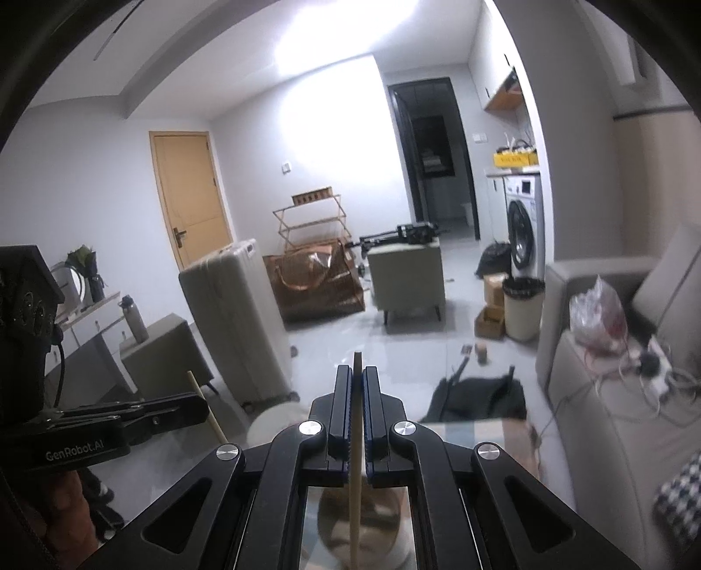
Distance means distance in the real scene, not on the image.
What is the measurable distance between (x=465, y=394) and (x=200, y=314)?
1.107 meters

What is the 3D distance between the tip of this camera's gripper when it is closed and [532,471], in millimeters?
490

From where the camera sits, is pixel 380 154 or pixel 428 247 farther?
pixel 380 154

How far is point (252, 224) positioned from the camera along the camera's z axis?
2.903 m

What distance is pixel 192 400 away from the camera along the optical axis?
14.0 centimetres

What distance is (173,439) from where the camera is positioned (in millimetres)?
1037

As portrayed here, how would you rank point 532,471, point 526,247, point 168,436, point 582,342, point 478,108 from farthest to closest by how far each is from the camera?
1. point 478,108
2. point 526,247
3. point 168,436
4. point 582,342
5. point 532,471

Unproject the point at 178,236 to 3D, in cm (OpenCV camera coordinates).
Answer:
(-181.7, -67.9, 222.4)

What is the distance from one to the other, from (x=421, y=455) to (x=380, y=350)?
4.803 feet

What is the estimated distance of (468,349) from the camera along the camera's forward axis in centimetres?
131.5

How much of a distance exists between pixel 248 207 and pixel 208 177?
65.9 centimetres

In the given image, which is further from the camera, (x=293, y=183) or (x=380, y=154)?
(x=293, y=183)

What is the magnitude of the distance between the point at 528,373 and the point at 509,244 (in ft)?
3.915

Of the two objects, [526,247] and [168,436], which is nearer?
[168,436]

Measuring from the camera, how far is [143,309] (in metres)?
1.808

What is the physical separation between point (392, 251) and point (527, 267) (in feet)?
2.921

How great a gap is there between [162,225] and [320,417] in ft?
9.211

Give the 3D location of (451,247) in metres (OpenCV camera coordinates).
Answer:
(1.110, -0.675, 3.057)

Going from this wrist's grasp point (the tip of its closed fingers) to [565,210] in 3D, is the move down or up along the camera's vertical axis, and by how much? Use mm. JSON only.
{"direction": "up", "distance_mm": 511}

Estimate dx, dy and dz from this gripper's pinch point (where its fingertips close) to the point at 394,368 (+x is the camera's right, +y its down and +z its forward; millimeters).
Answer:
(181, 287, 1213)

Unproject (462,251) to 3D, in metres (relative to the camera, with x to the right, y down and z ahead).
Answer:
(1.193, -0.605, 2.896)

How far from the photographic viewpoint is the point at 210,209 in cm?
266.0

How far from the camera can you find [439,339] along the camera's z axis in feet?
4.836

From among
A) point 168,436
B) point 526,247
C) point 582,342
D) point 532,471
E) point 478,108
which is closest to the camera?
point 532,471

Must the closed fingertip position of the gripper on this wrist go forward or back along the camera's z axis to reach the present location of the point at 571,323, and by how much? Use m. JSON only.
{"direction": "forward", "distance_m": 0.521}

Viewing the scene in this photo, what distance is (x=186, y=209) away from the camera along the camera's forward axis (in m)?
2.310

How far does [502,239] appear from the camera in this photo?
8.373 ft
